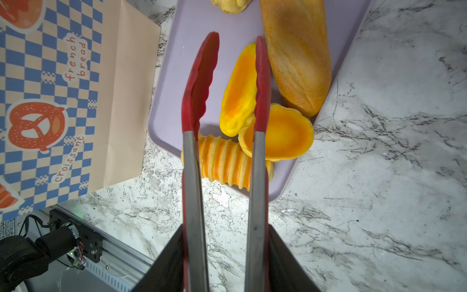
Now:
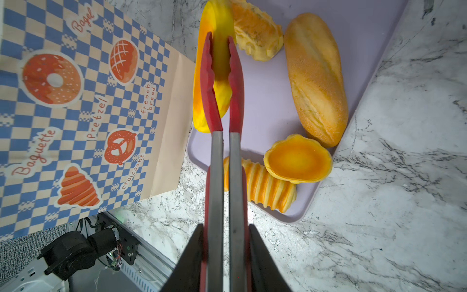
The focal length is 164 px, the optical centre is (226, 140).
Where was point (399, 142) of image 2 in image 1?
[382, 107]
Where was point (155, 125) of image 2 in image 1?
[96, 97]
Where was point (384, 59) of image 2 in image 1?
[371, 9]
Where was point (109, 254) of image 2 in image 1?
[70, 253]
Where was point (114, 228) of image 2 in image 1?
[72, 225]
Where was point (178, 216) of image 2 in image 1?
[145, 205]
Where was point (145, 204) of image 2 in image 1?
[106, 196]
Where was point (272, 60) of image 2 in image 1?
[244, 12]
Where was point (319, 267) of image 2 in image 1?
[297, 244]
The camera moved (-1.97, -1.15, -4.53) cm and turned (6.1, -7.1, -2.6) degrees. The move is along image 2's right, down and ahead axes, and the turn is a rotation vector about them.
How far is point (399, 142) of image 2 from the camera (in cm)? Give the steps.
Match in image 1: (382, 107)
Lens distortion: small
With the camera's turn undone = (382, 107) rotated by (-6.1, 7.1, 2.6) degrees = (424, 130)
Parallax in x = 424 - 399 = 25 px
Pixels from centre = 424 - 226 = 198 px
Depth = (focal length * move right - pixels from centre * move ahead) / parallax = (164 * (-1.97) - 198 * (-4.53)) / 25 = (-323.08 - (-896.94)) / 25 = 573.86 / 25 = 23.0 cm
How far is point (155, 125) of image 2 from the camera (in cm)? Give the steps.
Match in image 1: (96, 97)
Lens distortion: small
With the camera's turn undone = (96, 97) rotated by (-6.1, 7.1, 2.6) degrees = (130, 113)
Parallax in x = 130 - 155 = -25 px
Pixels from centre = 130 - 226 = -96 px
Depth = (focal length * move right - pixels from centre * move ahead) / parallax = (164 * (-1.97) - (-96) * (-4.53)) / (-25) = (-323.08 - 434.88) / (-25) = -757.96 / (-25) = 30.3 cm
